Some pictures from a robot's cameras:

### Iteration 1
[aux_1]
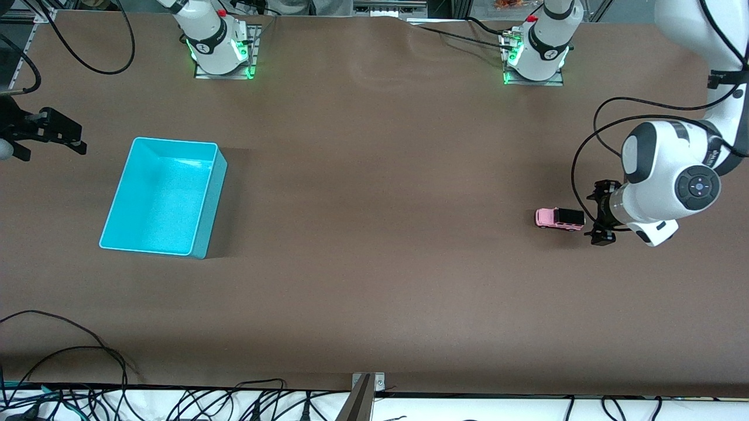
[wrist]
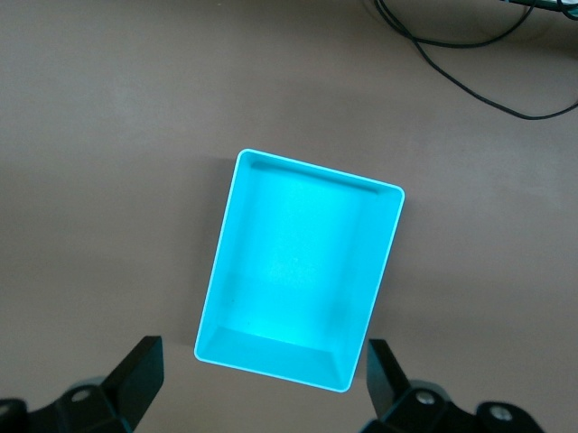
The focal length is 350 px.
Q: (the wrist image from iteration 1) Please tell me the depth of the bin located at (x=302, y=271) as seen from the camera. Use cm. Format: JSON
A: {"estimate_cm": 60.5}

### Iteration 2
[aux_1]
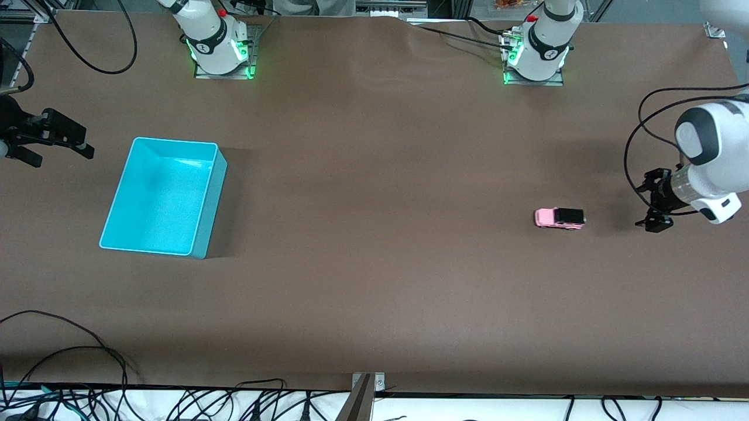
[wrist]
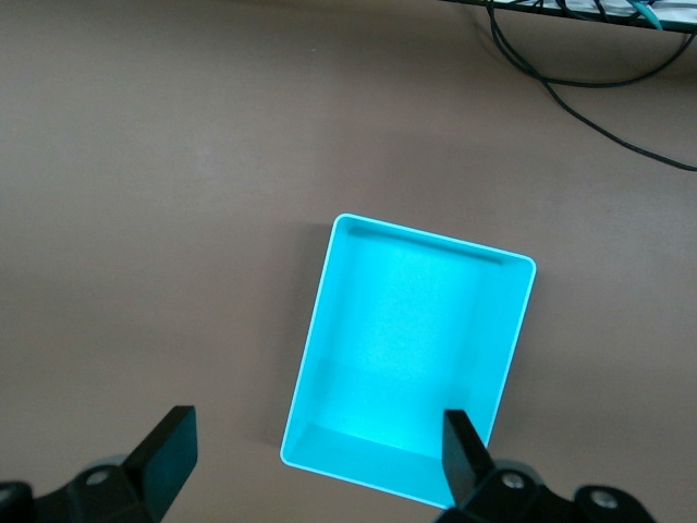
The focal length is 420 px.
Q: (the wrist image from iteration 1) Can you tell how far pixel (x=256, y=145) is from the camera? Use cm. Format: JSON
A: {"estimate_cm": 57.9}
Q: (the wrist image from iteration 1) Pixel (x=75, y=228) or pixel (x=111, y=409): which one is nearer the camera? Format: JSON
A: {"estimate": "pixel (x=111, y=409)"}
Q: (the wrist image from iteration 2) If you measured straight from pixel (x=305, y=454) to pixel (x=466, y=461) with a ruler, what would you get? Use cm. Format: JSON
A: {"estimate_cm": 47.4}
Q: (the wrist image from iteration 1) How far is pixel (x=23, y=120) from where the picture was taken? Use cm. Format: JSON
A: {"estimate_cm": 57.0}
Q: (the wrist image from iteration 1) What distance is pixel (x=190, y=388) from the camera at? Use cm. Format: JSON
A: {"estimate_cm": 62.8}
